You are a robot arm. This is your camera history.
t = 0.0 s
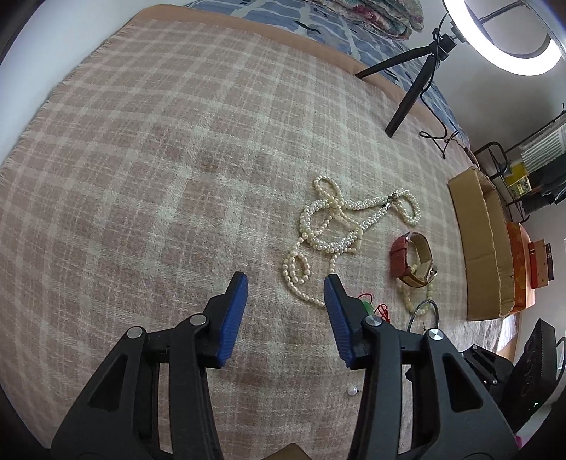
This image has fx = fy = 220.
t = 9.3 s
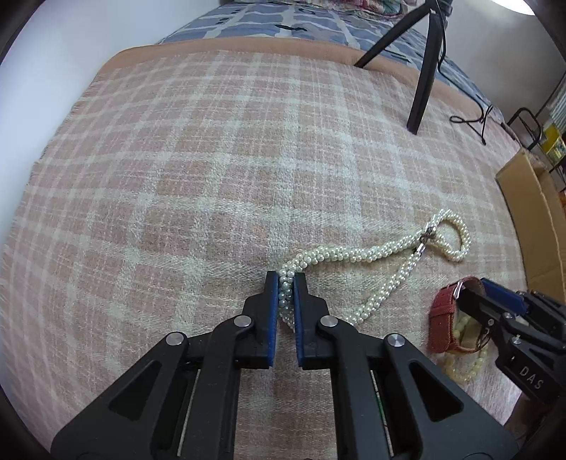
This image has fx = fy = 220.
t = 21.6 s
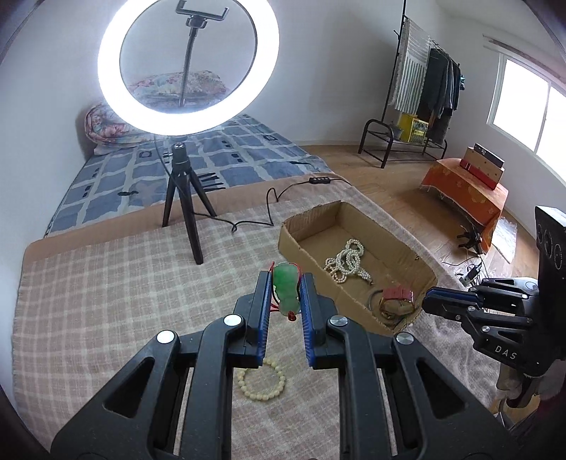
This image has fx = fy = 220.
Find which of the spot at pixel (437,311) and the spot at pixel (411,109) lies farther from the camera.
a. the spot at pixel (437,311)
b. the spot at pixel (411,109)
b.

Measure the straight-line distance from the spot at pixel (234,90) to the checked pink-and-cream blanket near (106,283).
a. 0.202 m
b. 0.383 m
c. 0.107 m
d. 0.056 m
b.

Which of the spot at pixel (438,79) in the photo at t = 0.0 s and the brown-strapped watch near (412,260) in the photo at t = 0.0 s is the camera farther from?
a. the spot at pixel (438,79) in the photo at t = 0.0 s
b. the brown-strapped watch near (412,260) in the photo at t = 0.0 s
a.

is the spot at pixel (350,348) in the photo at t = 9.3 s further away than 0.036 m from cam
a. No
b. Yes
b.

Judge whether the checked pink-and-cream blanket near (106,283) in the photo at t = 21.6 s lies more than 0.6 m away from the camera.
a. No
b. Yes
a.

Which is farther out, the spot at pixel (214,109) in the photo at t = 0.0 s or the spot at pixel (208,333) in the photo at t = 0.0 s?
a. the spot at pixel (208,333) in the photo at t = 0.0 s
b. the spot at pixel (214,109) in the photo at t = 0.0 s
b.

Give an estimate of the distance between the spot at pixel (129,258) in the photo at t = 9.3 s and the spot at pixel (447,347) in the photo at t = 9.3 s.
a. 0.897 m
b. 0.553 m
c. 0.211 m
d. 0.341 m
c.

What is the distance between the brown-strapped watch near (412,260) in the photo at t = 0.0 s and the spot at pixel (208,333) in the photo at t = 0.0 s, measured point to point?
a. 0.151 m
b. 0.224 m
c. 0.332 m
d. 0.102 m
b.

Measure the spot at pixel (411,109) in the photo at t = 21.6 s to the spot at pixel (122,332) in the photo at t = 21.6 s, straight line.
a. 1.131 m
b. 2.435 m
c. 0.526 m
b.

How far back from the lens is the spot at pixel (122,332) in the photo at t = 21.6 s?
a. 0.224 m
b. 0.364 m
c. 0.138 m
a.

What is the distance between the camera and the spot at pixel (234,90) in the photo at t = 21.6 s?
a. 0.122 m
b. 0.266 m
b.

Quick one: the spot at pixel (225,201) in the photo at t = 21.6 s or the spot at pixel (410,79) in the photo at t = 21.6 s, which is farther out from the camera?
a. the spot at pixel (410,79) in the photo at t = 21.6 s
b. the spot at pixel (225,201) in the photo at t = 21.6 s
a.

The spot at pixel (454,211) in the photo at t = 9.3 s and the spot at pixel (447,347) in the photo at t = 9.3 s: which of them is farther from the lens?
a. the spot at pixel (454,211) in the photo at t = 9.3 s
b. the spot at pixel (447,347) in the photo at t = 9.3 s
a.

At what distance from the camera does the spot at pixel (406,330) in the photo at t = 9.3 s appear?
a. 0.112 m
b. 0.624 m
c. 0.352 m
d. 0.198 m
a.

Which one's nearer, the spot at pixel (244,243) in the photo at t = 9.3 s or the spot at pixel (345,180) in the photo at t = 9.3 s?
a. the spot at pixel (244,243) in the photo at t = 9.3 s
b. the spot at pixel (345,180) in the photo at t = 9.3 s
a.

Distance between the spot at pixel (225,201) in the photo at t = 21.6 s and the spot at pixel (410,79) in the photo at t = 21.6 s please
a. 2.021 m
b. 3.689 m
a.

